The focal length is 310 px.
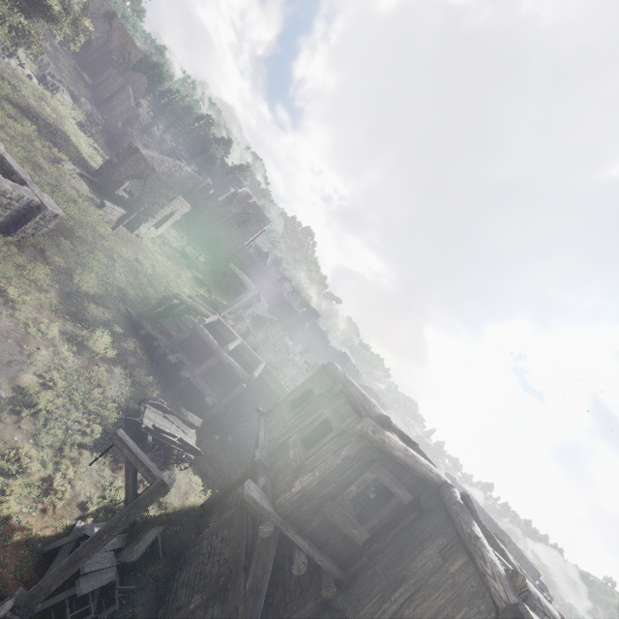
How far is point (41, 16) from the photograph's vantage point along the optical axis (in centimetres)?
2034

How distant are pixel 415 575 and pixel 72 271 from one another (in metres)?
19.1

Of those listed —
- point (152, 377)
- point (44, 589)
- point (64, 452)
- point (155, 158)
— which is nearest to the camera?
point (44, 589)

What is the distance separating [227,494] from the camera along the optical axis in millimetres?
13289

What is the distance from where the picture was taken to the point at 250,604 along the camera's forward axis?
629 cm

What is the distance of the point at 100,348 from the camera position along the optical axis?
13.9 m

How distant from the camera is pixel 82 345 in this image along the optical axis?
13641mm

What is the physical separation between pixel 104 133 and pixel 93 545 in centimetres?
4949

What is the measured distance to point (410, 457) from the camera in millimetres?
6746

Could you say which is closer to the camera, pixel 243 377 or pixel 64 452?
pixel 64 452

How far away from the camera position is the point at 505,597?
4.80 m

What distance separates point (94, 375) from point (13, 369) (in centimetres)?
305

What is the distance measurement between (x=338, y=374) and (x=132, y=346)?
39.9 feet

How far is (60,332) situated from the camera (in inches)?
519

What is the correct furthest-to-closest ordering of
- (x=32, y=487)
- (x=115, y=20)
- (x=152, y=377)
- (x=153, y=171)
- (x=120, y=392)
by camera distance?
1. (x=115, y=20)
2. (x=153, y=171)
3. (x=152, y=377)
4. (x=120, y=392)
5. (x=32, y=487)

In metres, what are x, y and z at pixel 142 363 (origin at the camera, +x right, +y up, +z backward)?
(-8.83, -2.84, -16.38)

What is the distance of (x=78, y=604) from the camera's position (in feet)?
25.6

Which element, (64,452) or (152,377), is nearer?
(64,452)

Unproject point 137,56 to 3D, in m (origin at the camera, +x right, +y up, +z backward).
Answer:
(-29.49, 43.44, -53.16)

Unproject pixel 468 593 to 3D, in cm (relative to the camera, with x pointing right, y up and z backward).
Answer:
(265, -474, -516)

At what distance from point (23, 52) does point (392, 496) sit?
5069cm

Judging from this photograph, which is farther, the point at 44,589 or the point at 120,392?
the point at 120,392

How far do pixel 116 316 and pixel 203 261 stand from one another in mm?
28494
